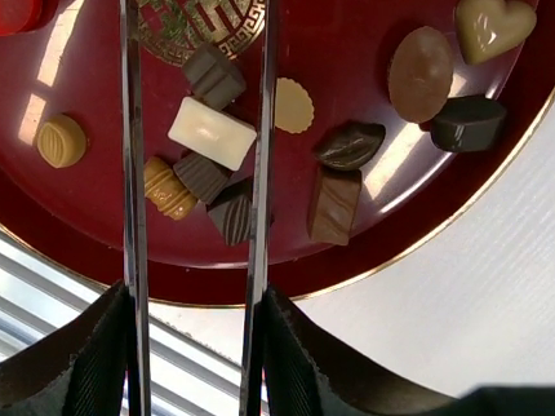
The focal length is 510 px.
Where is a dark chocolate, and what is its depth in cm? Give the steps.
Pixel: (200, 175)
Opposite edges: (182, 159), (221, 191)
Apparent span = sqrt((221 - 182)**2 + (191 - 159)**2) = 50 px
Real span ~ 2.4 cm
Distance from the camera = focal length * real span / apparent span = 510 * 2.4 / 50 = 24.5 cm
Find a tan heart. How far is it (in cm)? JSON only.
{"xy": [493, 25], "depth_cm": 19.5}
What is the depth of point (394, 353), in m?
0.28
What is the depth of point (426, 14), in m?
0.21
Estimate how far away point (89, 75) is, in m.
0.24
